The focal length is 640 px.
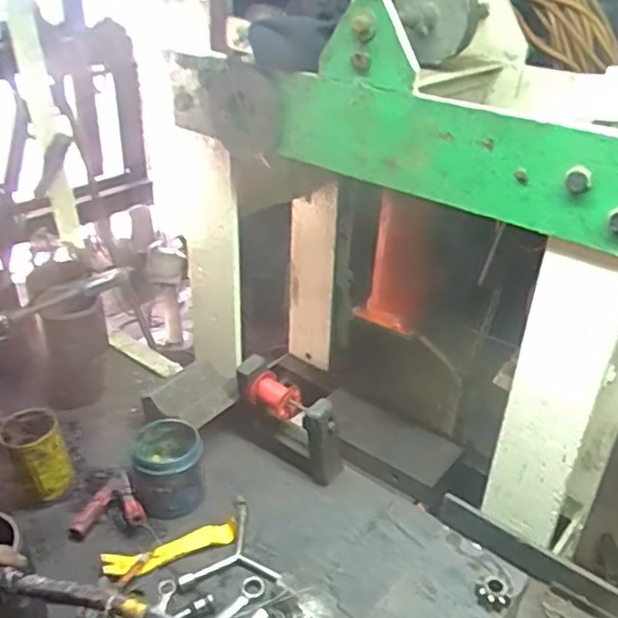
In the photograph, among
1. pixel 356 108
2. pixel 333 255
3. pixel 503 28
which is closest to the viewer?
pixel 356 108

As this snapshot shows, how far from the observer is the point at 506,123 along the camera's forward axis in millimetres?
715

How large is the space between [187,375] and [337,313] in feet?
1.926

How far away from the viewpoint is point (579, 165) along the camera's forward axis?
0.674 meters

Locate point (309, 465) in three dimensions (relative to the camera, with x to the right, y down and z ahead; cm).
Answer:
(0.1, 23.0, 92.4)

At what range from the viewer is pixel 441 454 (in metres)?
1.221

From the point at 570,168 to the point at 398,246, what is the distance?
457 millimetres

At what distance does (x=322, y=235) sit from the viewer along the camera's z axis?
1.401 metres

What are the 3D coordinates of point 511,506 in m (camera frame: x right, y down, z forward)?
(0.301, 0.293, 0.928)

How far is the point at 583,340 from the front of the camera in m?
0.767

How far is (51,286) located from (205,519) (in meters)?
0.399

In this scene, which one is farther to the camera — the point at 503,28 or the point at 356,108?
the point at 503,28

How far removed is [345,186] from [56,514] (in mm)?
796

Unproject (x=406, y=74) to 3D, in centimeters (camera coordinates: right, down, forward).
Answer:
(11.7, -28.1, 76.8)

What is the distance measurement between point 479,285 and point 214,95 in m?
0.588

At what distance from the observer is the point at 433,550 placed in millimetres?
652

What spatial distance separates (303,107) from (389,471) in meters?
0.683

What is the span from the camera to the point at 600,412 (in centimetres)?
107.8

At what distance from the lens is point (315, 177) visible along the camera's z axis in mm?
1291

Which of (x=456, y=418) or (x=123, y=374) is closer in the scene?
(x=123, y=374)

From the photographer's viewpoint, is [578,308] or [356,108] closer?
[578,308]

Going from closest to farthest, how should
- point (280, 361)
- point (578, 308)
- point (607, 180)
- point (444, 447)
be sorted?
point (607, 180), point (578, 308), point (444, 447), point (280, 361)

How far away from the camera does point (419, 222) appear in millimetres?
1079
